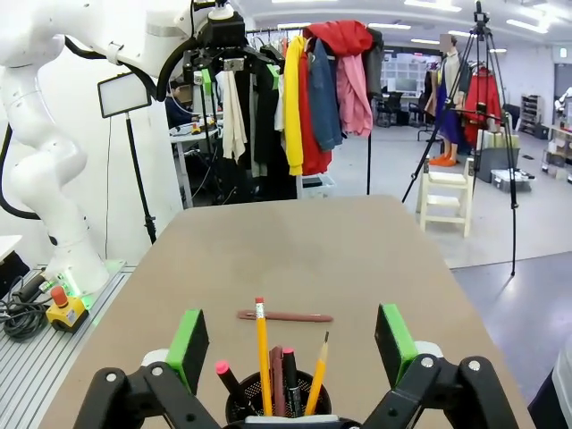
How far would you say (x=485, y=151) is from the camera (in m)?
3.38

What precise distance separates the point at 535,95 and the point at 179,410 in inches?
298.81

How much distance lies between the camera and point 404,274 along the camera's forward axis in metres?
0.53

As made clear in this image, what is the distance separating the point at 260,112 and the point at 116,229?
98.7cm

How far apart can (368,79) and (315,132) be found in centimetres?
46.5

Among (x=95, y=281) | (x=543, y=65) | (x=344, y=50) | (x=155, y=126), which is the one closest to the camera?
(x=95, y=281)

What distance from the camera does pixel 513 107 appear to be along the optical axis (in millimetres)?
5273

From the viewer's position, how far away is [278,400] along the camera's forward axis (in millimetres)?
243

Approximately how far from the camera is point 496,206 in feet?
9.33

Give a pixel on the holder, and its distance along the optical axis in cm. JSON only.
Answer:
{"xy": [254, 388], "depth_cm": 25.5}

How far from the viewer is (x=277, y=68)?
433 mm

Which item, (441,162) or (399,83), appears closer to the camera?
(441,162)

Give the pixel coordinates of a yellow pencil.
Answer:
(261, 353)

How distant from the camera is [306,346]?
41.2 centimetres

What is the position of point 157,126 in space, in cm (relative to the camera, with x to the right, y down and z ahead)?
(-81.3, -61.0, 189.4)

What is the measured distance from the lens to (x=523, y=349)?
130.9 cm

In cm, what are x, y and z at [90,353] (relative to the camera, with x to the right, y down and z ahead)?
(-29.7, 19.9, 40.4)

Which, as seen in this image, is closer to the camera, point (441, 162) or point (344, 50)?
point (344, 50)

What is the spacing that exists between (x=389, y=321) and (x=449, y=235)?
265.6 centimetres
